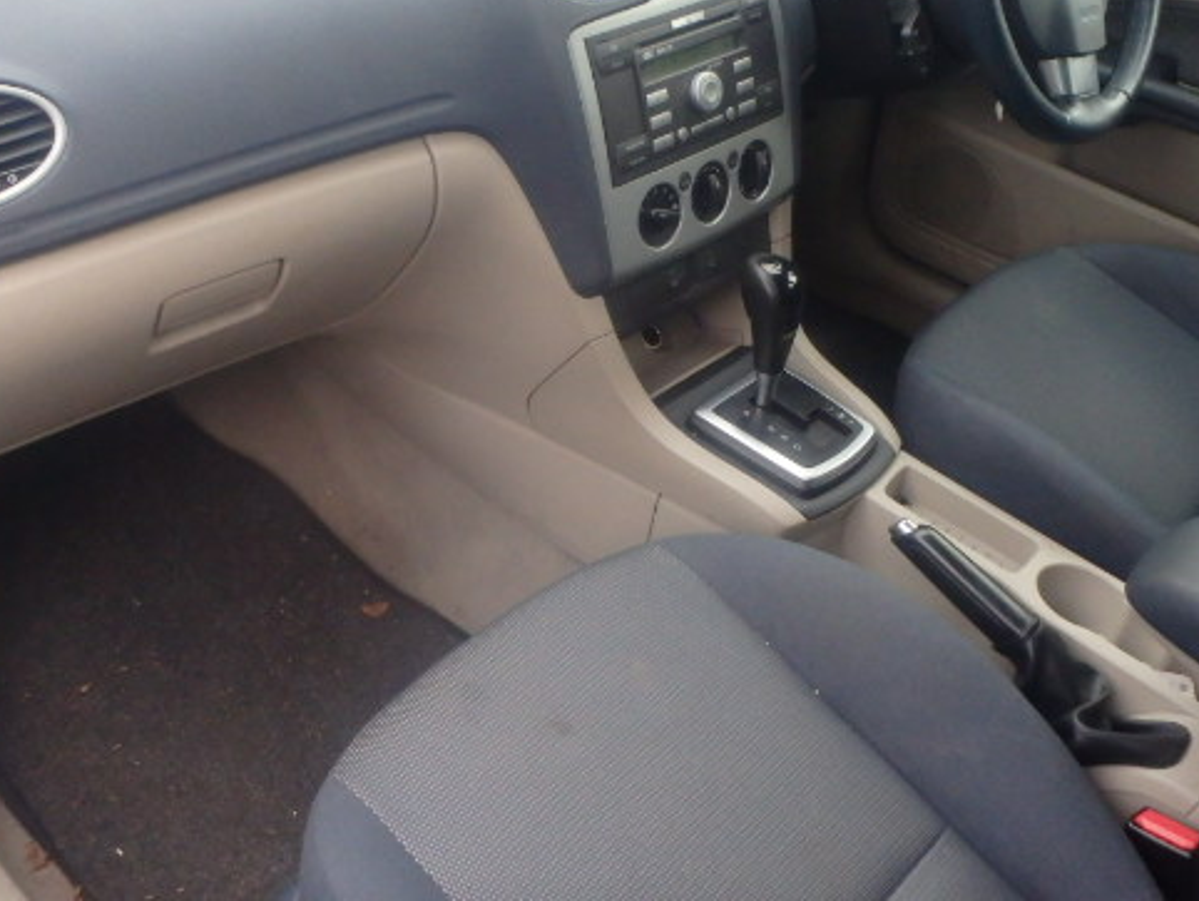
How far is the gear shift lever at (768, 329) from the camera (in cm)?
111.8
